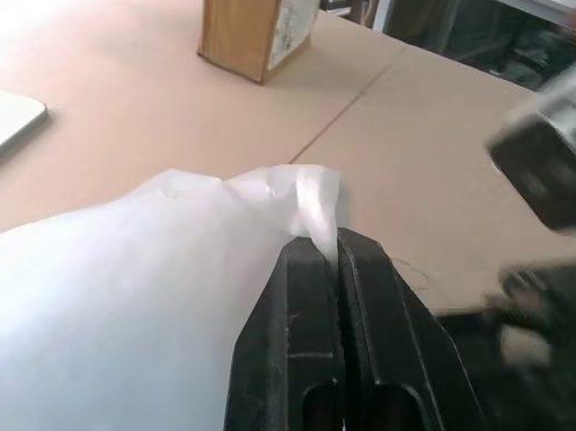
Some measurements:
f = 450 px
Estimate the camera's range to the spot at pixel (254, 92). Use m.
0.404 meters
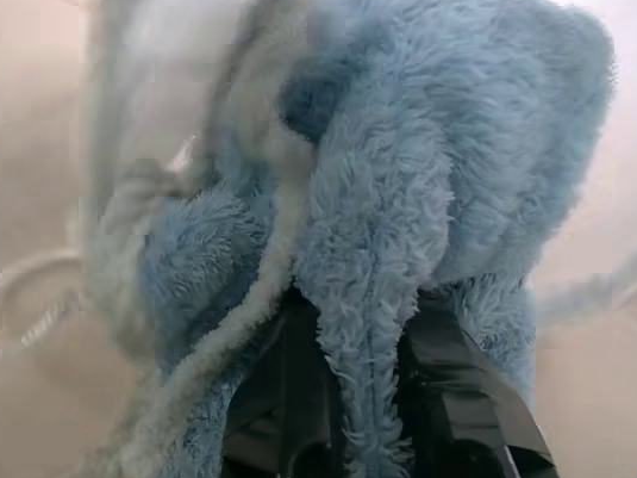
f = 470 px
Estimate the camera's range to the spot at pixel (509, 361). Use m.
0.091 meters
